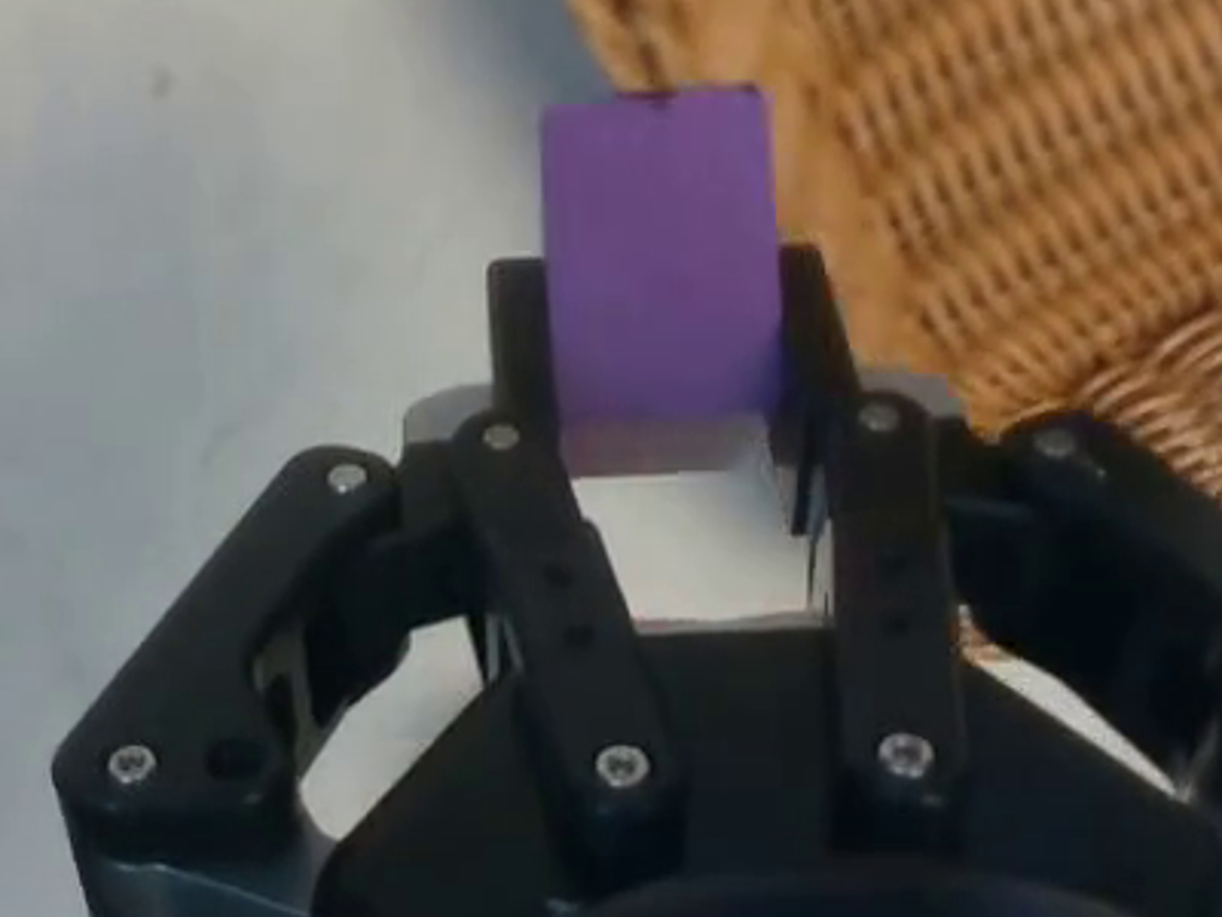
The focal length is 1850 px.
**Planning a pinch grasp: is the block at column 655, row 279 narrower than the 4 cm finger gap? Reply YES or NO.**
YES.

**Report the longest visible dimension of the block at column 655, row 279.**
I'd say 4.0 cm.

